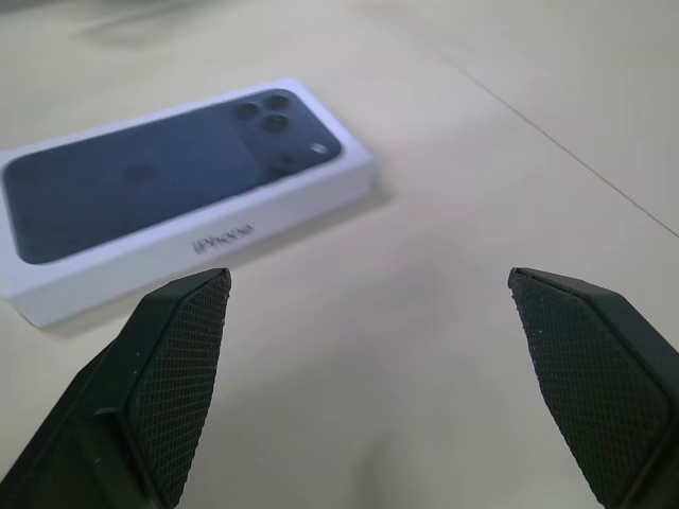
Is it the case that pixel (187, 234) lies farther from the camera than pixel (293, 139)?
no
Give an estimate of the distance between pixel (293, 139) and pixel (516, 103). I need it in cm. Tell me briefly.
Estimated: 17.9 centimetres.
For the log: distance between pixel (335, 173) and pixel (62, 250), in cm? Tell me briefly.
13.3 centimetres
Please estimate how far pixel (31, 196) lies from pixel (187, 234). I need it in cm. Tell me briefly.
Looks like 7.6 centimetres.
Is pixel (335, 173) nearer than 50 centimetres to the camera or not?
yes
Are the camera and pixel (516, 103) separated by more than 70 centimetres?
no
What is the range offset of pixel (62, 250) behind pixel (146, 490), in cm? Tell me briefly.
Pixel (62, 250) is farther by 11.7 centimetres.
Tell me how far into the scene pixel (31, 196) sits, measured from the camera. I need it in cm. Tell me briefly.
It's 19.5 centimetres away.
